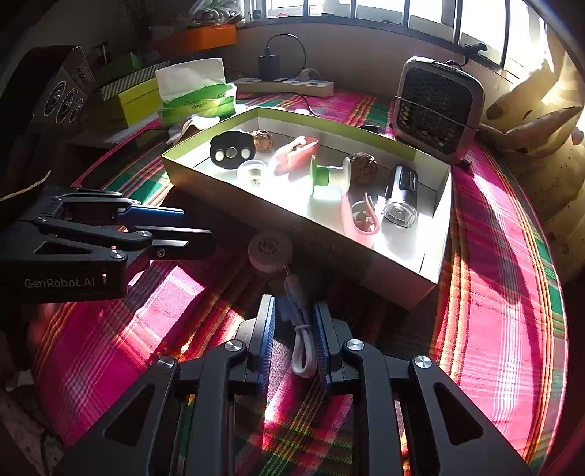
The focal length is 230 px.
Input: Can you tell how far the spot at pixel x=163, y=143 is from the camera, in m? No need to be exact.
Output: 0.28 m
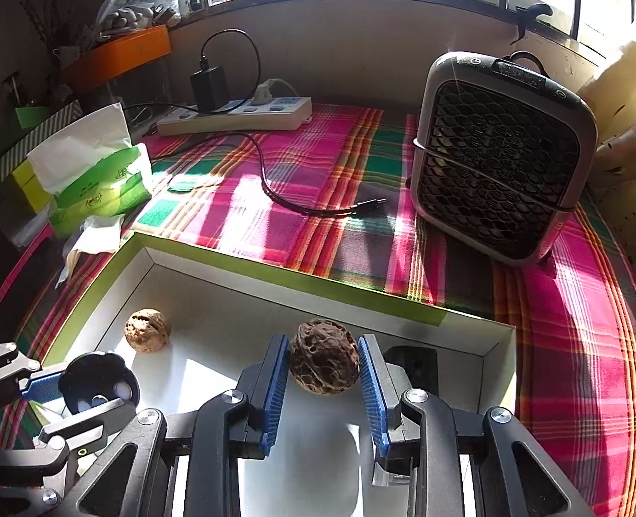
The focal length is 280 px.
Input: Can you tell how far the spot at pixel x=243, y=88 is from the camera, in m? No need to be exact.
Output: 0.48 m
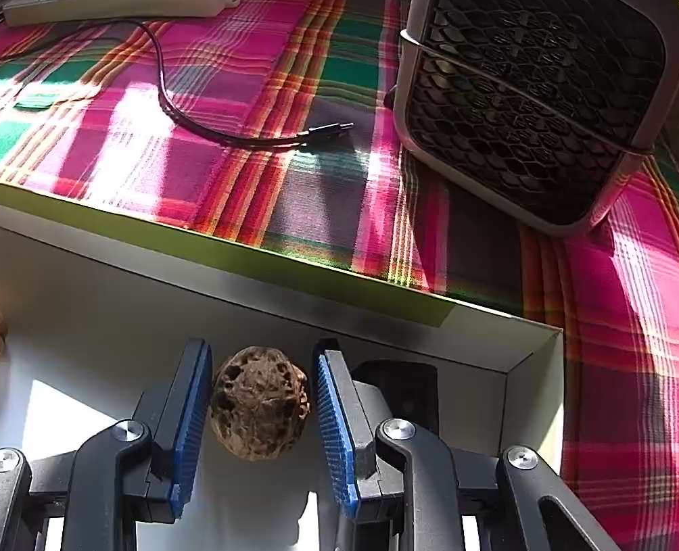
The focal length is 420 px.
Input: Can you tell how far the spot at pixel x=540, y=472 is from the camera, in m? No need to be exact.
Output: 0.07 m
